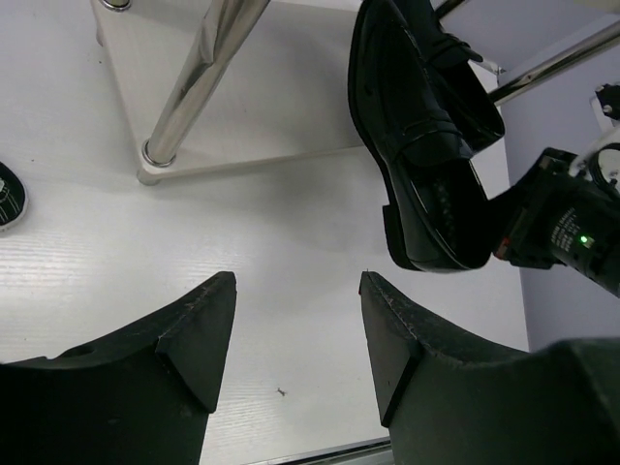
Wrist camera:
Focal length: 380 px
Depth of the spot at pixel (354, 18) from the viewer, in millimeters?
about 534 mm
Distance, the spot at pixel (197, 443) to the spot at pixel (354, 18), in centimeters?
about 57.5 cm
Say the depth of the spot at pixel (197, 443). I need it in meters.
about 0.099 m
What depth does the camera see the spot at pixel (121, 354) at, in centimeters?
about 7.0 cm
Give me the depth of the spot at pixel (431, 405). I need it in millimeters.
about 64 mm
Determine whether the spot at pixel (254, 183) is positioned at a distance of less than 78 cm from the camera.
yes
